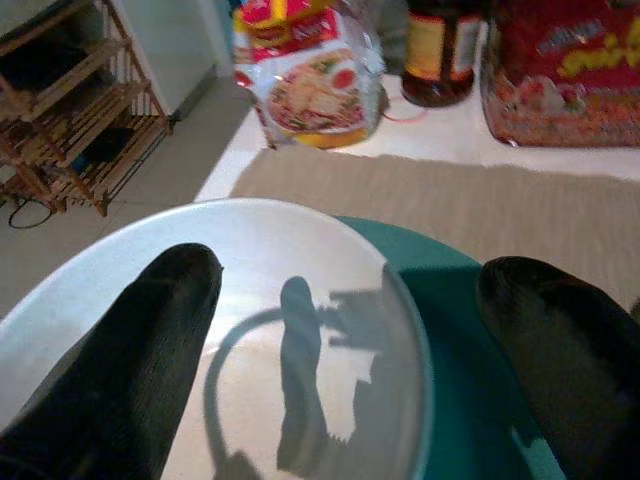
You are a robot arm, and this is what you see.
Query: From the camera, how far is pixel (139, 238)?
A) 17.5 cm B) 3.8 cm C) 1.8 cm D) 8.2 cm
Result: A)
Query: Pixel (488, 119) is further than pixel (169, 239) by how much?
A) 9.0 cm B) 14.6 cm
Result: B)
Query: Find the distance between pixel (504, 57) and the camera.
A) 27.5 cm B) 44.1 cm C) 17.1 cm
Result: A)
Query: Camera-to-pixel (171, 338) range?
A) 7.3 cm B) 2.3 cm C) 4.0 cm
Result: A)
